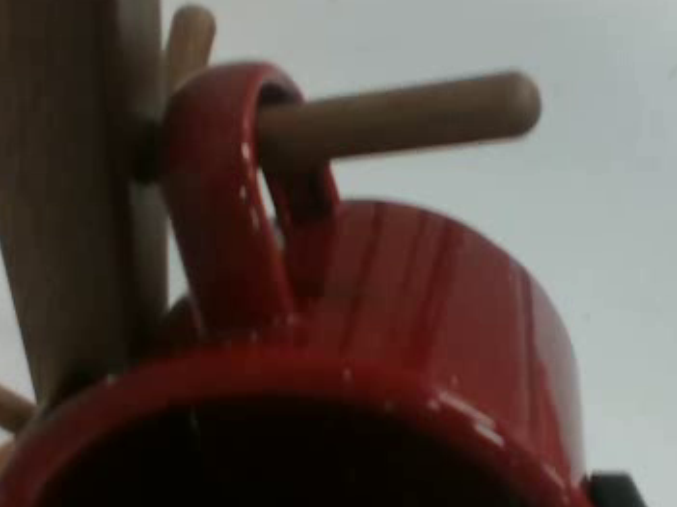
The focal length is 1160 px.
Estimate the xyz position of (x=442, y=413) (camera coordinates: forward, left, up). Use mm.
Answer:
(126, -11, -17)

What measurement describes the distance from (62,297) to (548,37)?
474 millimetres

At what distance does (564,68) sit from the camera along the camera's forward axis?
0.600 metres

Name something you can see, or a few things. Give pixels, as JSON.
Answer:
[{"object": "red mug", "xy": [425, 330]}]

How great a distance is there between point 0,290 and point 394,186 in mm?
179

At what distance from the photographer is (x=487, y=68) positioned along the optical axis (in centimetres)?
59.1

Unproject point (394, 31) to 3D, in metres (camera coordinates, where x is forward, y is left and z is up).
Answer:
(0.595, -0.028, 0.111)

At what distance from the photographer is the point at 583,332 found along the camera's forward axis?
510 mm

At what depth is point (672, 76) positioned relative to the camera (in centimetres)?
60.8

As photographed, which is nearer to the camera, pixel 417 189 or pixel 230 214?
pixel 230 214

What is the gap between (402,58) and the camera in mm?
586

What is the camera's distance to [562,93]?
1.933 ft

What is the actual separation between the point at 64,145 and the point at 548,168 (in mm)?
434

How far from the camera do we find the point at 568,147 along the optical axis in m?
0.570

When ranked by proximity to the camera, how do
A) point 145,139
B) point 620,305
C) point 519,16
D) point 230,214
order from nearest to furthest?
point 230,214, point 145,139, point 620,305, point 519,16

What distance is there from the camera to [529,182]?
1.818 ft

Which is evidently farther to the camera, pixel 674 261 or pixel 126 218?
pixel 674 261

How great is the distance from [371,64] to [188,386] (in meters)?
0.466
